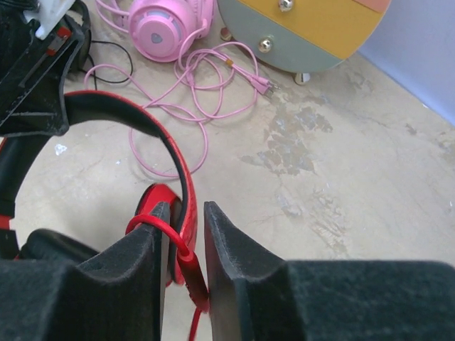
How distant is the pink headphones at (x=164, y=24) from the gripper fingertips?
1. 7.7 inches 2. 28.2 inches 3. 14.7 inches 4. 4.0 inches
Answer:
3
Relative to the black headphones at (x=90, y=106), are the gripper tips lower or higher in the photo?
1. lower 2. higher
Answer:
1
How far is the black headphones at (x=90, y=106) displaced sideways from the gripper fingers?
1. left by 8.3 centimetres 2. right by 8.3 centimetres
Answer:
1
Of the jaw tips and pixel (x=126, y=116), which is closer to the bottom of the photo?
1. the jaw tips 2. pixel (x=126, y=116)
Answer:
1
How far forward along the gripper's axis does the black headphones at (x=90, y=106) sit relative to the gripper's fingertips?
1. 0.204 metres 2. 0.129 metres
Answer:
2
